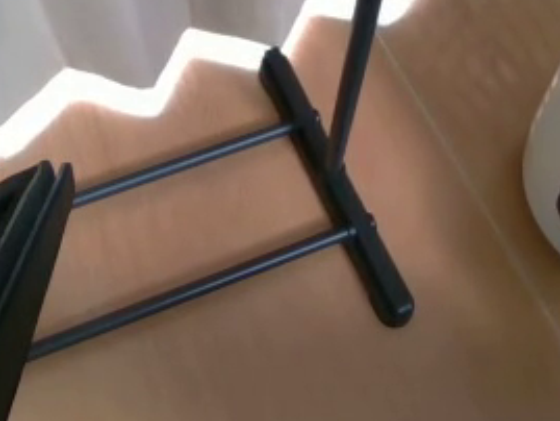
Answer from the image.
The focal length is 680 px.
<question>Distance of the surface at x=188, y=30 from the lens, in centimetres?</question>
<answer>98</answer>
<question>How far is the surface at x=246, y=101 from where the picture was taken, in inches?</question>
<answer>37</answer>
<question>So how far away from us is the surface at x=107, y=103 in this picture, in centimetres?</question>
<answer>94</answer>
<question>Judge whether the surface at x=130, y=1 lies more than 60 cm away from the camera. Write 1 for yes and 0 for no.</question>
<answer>1</answer>
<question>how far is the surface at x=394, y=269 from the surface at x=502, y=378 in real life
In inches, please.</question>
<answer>7</answer>
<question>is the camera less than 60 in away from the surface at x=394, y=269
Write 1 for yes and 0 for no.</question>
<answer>1</answer>
